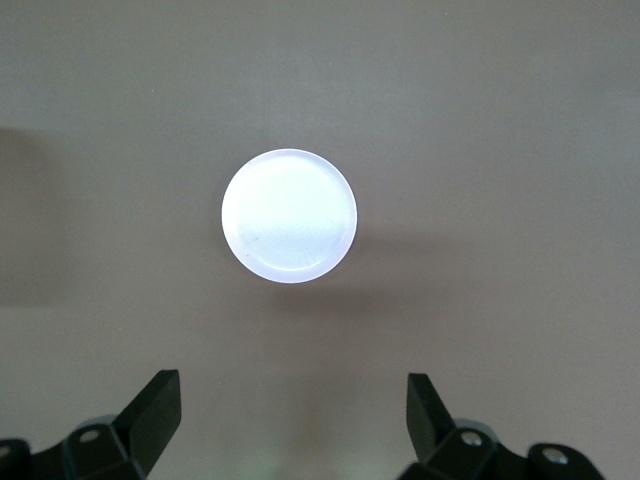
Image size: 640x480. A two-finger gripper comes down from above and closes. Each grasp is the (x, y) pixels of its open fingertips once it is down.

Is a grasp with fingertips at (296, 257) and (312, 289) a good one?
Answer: Yes

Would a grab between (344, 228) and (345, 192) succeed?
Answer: No

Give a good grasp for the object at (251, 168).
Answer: [[327, 209], [363, 211]]

